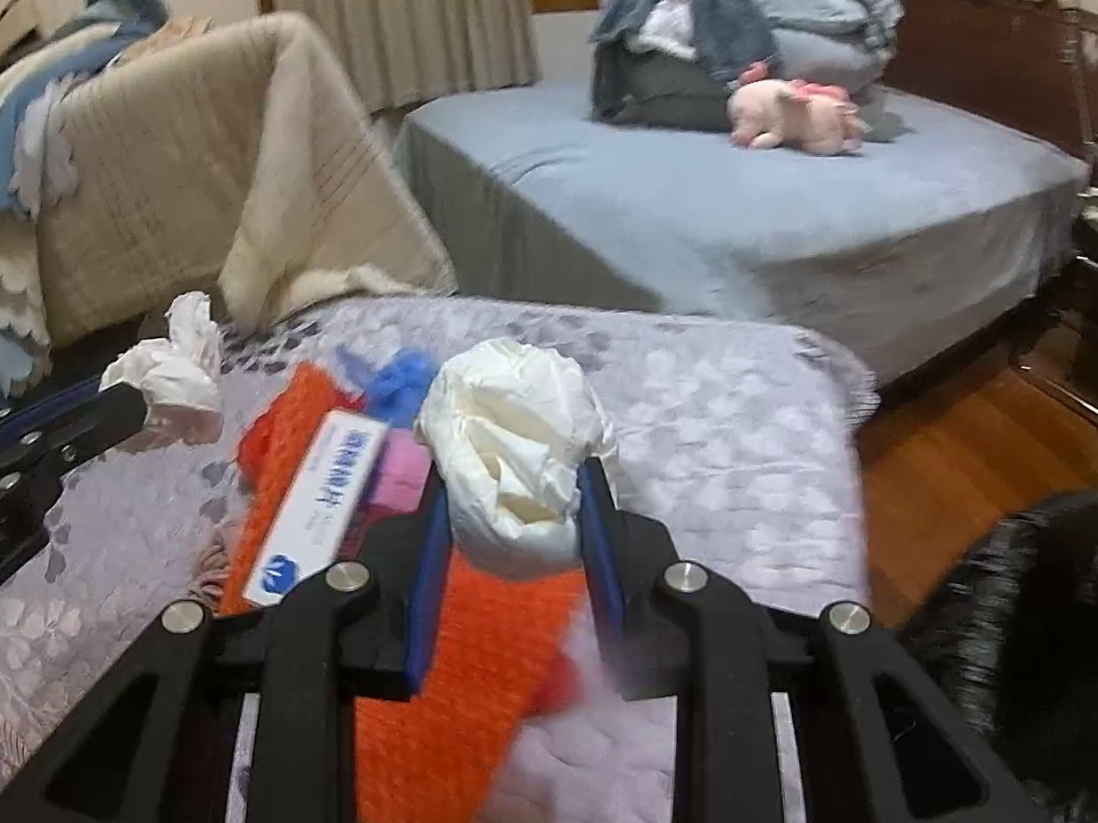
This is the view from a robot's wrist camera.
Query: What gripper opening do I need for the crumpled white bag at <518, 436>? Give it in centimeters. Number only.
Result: 3.9
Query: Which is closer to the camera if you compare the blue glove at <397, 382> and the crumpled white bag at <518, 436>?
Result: crumpled white bag
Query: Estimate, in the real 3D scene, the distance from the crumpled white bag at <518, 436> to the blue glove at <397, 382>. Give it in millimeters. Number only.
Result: 208
